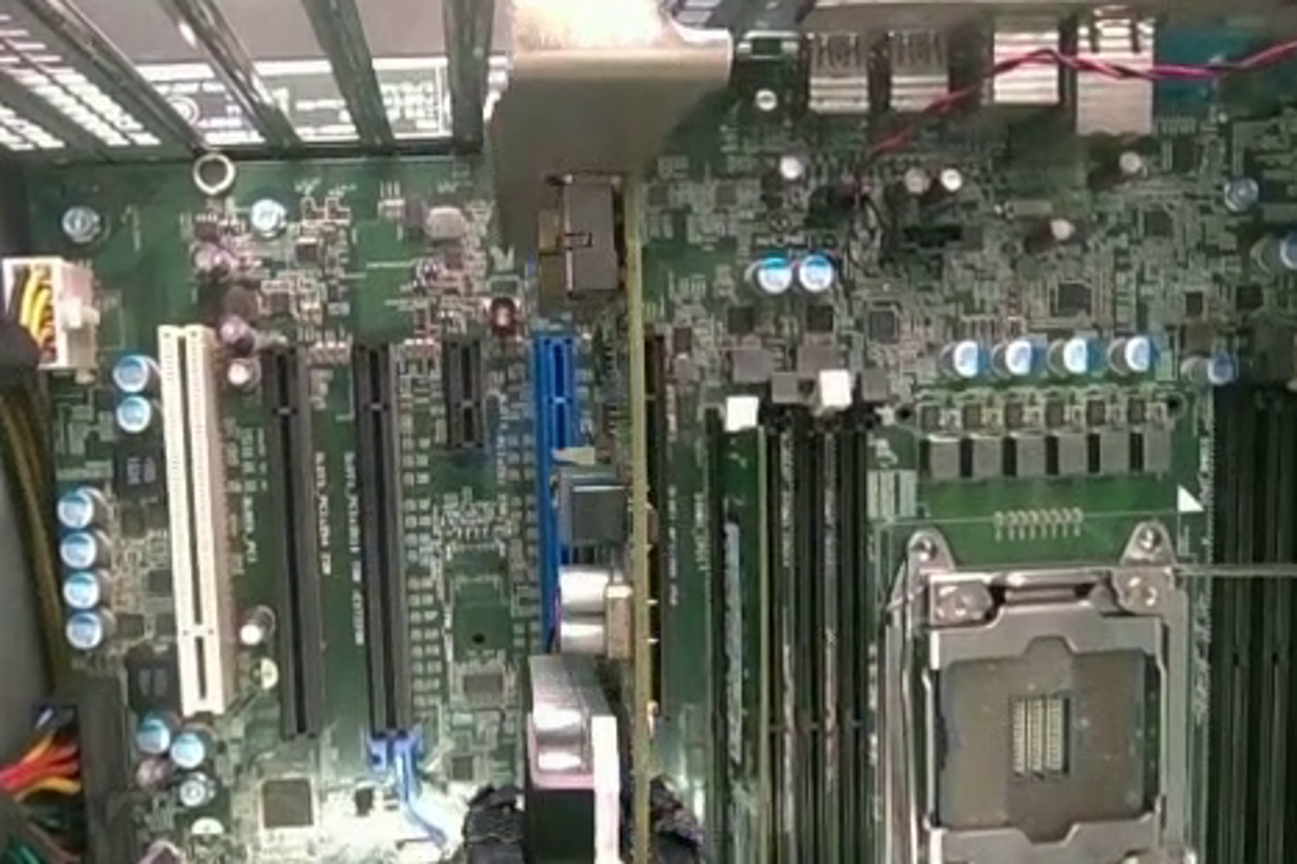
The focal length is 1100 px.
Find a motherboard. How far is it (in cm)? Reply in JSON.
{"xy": [1006, 406], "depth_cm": 25.8}
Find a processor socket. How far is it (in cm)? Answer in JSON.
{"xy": [1037, 679], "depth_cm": 26.3}
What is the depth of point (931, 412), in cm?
25.8
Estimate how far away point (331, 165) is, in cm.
24.8
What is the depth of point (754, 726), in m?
0.261
